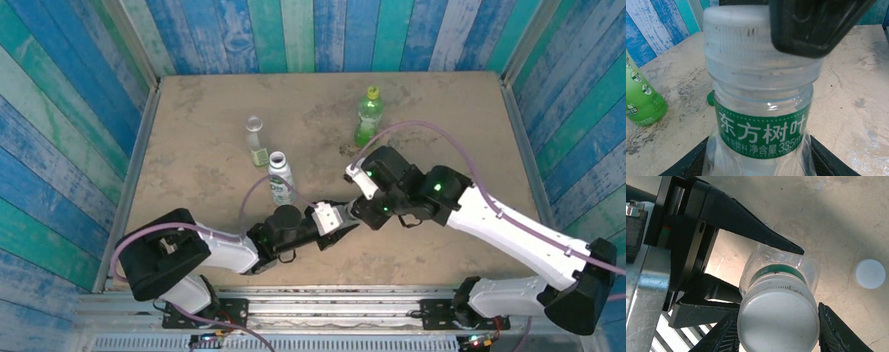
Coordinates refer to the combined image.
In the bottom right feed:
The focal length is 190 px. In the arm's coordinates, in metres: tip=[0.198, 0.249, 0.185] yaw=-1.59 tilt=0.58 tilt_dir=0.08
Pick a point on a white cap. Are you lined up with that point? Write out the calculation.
White cap: pixel (779, 327)
Spot straight below the gripper: (779, 317)
Offset right in the image: about 0.000 m
Offset up in the image: about -0.002 m
Image right, in the arm's axes = (cos(yaw), sin(yaw)) = (cos(-1.59), sin(-1.59)) = (-0.019, -1.000)
Image up, in the arm's axes = (-sin(yaw), cos(yaw)) = (1.000, -0.019)
Move = offset right * image right + offset up * image up = 0.000 * (-0.019, -1.000) + (-0.002) * (1.000, -0.019) = (-0.002, 0.000) m
New position = tip + move = (0.198, 0.249) + (-0.002, 0.000) = (0.196, 0.249) m
Length of the move = sqrt((-0.002)^2 + 0.000^2) = 0.002 m
Lined up (within 0.02 m)? 0.002 < 0.02, so yes
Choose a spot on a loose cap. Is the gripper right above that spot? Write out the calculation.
Loose cap: pixel (869, 273)
Spot straight below the gripper: (779, 317)
Offset right in the image: about 0.109 m
Offset up in the image: about 0.018 m
Image right, in the arm's axes = (cos(yaw), sin(yaw)) = (cos(-1.59), sin(-1.59)) = (-0.019, -1.000)
Image up, in the arm's axes = (-sin(yaw), cos(yaw)) = (1.000, -0.019)
Move = offset right * image right + offset up * image up = 0.109 * (-0.019, -1.000) + 0.018 * (1.000, -0.019) = (0.016, -0.109) m
New position = tip + move = (0.198, 0.249) + (0.016, -0.109) = (0.214, 0.140) m
Length of the move = sqrt(0.016^2 + (-0.109)^2) = 0.110 m
Lined up (within 0.02 m)? 0.110 >= 0.02, so no
